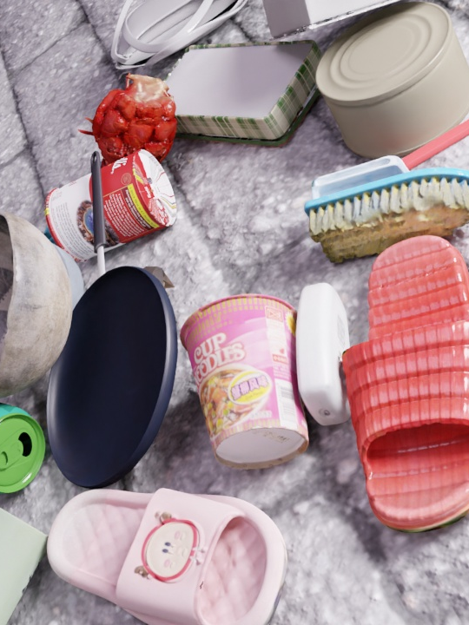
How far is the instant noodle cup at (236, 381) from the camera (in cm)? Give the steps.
Opposite edges: (244, 294), (244, 469)
Real size ≈ 13.5 cm
Size in pixels = 469 - 294 = 175 px
Focal length ≈ 800 px
Depth = focal length · real size / size in pixels = 800 · 13.5 / 175 = 61.7 cm
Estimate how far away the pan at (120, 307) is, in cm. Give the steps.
Opposite edges: (97, 152), (84, 487)
Real size ≈ 31.3 cm
Size in pixels = √((97 - 84)² + (487 - 152)²) = 335 px
Depth = focal length · real size / size in pixels = 800 · 31.3 / 335 = 74.7 cm
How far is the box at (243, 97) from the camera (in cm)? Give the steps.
Opposite edges: (169, 90), (316, 84)
Real size ≈ 16.6 cm
Size in pixels = √((316 - 169)² + (90 - 84)²) = 147 px
Depth = focal length · real size / size in pixels = 800 · 16.6 / 147 = 90.3 cm
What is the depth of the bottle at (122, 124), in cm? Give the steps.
Opposite edges: (79, 130), (176, 130)
Real size ≈ 11.0 cm
Size in pixels = 176 - 79 = 97 px
Depth = focal length · real size / size in pixels = 800 · 11.0 / 97 = 90.7 cm
